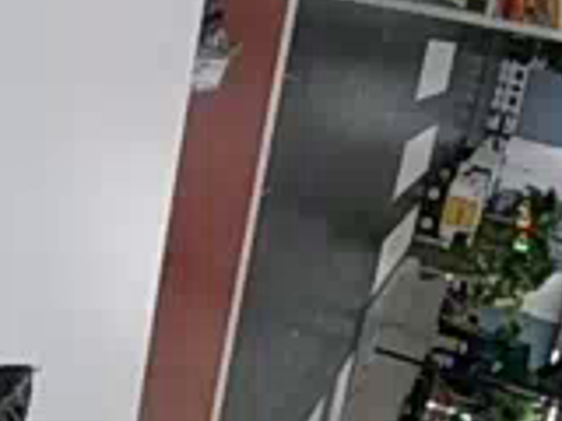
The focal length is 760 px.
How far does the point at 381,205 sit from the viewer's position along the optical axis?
6106 mm

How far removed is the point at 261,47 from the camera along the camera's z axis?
291.4 centimetres

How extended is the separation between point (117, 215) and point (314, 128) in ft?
11.148

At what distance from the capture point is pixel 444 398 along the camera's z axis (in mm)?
10830

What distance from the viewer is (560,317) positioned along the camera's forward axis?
1155.3 centimetres

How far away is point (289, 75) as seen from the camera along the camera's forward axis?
3300mm

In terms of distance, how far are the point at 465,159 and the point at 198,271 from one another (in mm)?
8681

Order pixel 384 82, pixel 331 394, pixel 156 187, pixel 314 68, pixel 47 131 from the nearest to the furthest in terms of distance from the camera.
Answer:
pixel 47 131 → pixel 156 187 → pixel 314 68 → pixel 384 82 → pixel 331 394

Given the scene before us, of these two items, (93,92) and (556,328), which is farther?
(556,328)

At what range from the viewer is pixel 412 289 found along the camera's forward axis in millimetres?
8712

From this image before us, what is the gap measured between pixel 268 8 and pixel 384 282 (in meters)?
4.788

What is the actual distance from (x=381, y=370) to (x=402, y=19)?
4003 millimetres

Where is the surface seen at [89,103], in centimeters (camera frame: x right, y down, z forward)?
(-10.5, -6.0, 43.0)

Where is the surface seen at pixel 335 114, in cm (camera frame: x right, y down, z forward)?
(30.6, -53.4, 415.3)

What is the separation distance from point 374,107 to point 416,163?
2376 mm

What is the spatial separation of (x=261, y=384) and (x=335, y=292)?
1275mm

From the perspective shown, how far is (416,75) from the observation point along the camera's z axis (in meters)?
6.134

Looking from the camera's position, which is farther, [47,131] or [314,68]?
[314,68]

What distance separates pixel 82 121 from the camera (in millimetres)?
431

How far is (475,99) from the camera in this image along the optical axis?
10481mm

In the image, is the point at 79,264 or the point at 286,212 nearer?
the point at 79,264

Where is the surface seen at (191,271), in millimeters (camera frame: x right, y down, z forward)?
(-326, 225, 2891)

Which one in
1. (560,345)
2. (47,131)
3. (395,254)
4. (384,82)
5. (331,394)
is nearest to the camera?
(47,131)
